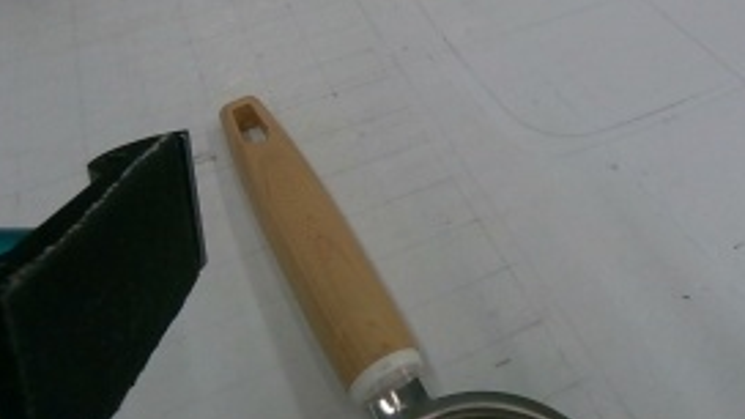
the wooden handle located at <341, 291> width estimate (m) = 0.022
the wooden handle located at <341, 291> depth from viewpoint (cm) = 16.0
